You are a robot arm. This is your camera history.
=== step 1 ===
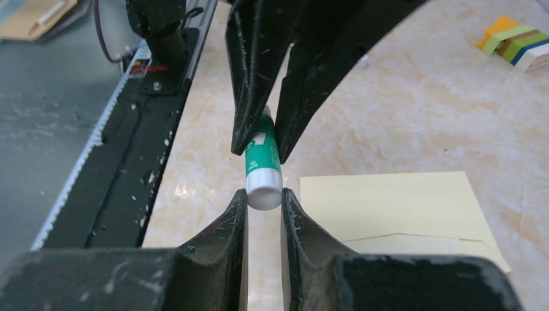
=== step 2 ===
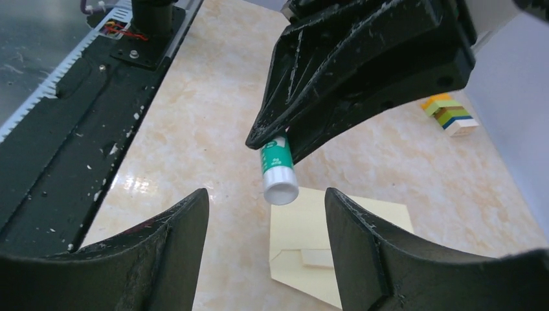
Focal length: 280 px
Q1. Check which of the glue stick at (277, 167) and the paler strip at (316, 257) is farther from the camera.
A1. The paler strip.

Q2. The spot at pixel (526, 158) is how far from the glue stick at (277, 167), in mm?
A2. Roughly 681mm.

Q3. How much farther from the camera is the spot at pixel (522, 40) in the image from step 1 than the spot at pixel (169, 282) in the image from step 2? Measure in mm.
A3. 382mm.

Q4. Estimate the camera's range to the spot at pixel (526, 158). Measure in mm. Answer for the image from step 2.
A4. Roughly 583mm.

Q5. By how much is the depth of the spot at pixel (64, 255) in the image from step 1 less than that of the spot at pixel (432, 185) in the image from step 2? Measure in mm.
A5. 453mm.

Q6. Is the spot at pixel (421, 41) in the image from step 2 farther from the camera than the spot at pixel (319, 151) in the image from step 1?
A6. No.

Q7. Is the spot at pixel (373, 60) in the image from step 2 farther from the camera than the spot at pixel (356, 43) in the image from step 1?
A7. Yes.

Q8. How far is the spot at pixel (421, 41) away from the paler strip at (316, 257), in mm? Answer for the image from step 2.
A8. Roughly 270mm.

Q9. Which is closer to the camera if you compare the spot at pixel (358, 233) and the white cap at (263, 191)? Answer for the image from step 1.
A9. The white cap at (263, 191).

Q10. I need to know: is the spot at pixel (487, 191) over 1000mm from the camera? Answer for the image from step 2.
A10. No.

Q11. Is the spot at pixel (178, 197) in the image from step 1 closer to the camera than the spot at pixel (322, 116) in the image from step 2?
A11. No.

